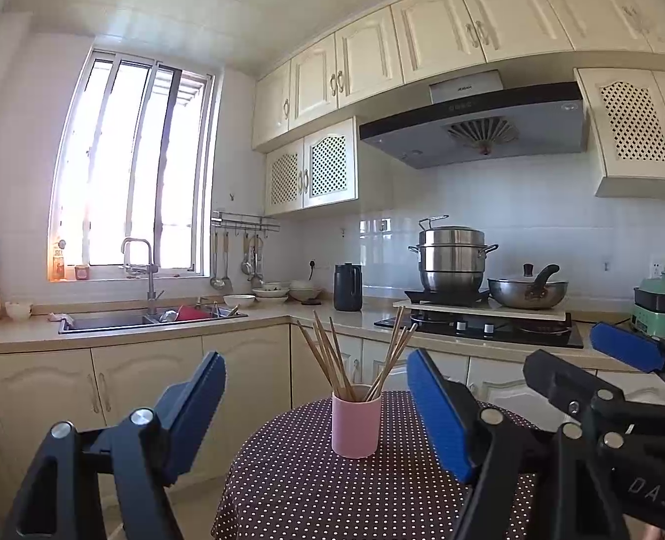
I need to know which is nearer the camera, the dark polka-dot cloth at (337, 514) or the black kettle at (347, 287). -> The dark polka-dot cloth
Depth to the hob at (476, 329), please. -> Approximately 97.0 cm
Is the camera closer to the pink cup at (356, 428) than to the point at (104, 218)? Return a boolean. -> True
